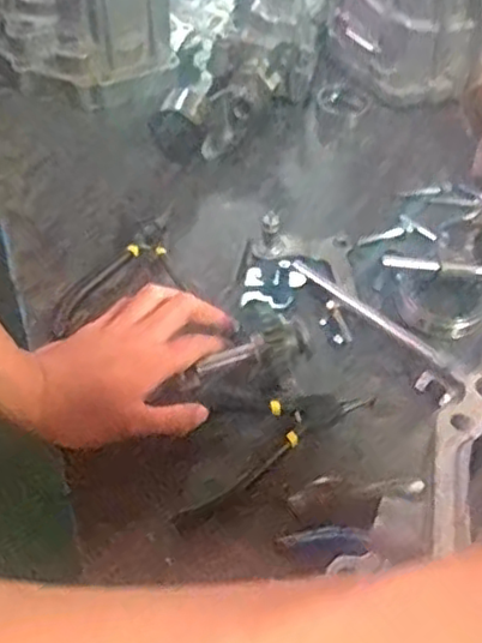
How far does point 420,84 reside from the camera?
0.773 meters

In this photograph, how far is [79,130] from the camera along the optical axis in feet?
2.392

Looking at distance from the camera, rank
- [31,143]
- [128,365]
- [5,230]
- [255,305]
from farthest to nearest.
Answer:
[31,143] → [5,230] → [255,305] → [128,365]

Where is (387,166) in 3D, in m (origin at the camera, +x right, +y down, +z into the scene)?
(0.134, -0.135, 0.721)

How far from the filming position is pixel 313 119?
773 mm

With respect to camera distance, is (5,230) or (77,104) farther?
(77,104)

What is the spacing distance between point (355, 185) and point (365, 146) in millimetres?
60

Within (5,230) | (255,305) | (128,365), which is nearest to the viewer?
(128,365)

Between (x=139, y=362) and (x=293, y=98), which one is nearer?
(x=139, y=362)

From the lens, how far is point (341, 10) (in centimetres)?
80.6

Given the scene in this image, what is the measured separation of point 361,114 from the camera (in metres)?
0.764

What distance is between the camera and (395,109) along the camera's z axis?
30.44 inches

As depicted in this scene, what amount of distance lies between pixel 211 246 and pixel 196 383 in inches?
5.97

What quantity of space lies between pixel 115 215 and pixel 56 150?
0.327 ft

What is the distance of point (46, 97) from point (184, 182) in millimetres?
162

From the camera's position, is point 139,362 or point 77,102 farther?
point 77,102

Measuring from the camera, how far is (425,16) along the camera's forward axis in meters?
0.741

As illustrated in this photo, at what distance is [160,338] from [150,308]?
23mm

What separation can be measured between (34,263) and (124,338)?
131 millimetres

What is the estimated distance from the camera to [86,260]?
620 millimetres

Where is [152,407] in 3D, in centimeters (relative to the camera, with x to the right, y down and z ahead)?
(-6.0, 6.0, 51.0)

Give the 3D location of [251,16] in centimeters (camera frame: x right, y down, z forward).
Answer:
(1.1, -27.0, 76.1)

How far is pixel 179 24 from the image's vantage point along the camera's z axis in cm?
83.9
